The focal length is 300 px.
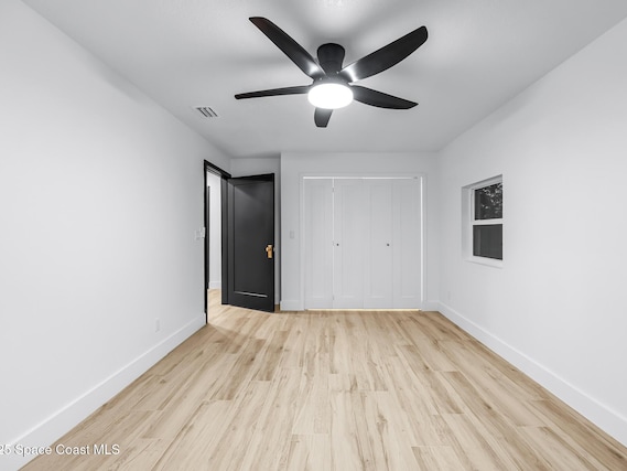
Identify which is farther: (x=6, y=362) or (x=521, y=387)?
(x=521, y=387)

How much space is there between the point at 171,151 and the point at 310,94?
5.89 ft

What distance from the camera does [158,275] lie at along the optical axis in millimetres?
2867

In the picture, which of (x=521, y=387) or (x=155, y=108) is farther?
(x=155, y=108)

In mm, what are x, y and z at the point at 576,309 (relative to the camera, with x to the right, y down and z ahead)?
(1803, 505, 1980)

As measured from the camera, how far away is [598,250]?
71.6 inches

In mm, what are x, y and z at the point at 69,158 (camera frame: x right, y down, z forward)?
(-1496, -475, 1890)

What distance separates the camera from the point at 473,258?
3.55 metres

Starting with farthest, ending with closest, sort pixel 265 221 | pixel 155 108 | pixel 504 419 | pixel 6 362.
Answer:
pixel 265 221, pixel 155 108, pixel 504 419, pixel 6 362

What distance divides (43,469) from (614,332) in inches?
126

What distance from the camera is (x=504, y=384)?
229 centimetres

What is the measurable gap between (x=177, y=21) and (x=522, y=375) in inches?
139

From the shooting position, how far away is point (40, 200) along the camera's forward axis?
1695mm

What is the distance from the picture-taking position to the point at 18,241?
5.17ft

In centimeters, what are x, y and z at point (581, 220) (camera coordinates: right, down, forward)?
(181, -10, 195)

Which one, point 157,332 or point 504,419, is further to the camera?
point 157,332

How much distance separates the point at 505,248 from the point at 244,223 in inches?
138

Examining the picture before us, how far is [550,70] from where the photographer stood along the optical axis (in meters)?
2.17

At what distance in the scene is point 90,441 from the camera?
174 centimetres

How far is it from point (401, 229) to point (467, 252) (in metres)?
1.07

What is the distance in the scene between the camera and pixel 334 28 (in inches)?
68.6

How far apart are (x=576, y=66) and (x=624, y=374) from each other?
196 cm

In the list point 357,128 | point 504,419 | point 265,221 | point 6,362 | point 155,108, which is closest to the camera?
point 6,362
